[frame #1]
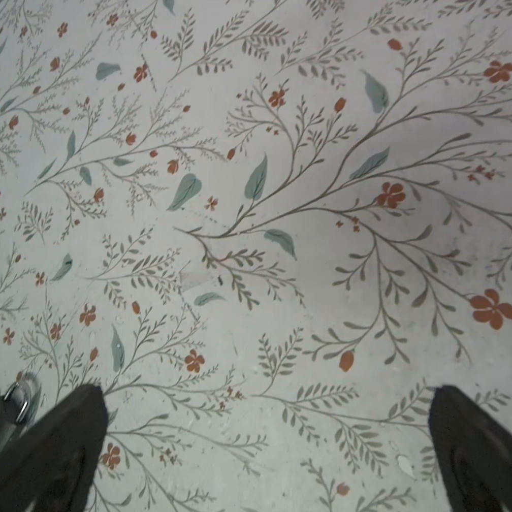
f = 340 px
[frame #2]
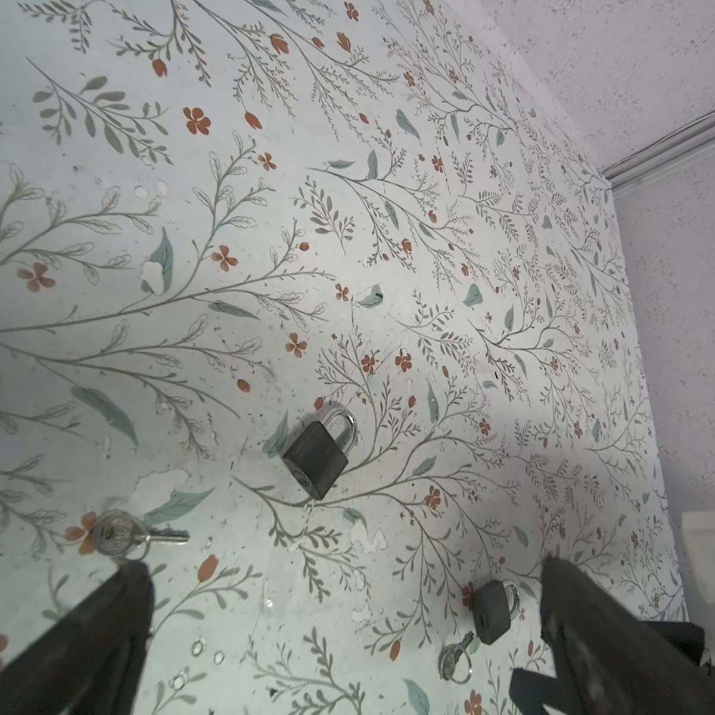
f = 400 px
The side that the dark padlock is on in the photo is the right.
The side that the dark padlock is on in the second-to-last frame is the left.
